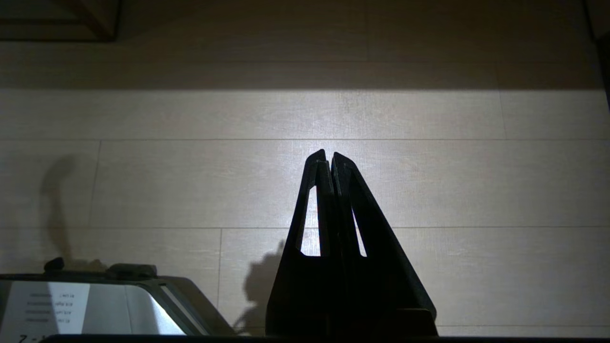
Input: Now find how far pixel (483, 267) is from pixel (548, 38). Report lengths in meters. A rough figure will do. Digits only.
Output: 0.58
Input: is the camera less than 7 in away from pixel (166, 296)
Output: no
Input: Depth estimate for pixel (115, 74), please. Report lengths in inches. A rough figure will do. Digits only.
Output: 28
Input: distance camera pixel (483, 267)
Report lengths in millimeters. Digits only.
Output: 630
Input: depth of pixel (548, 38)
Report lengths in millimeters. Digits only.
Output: 747
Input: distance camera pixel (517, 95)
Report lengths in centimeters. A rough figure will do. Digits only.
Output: 71
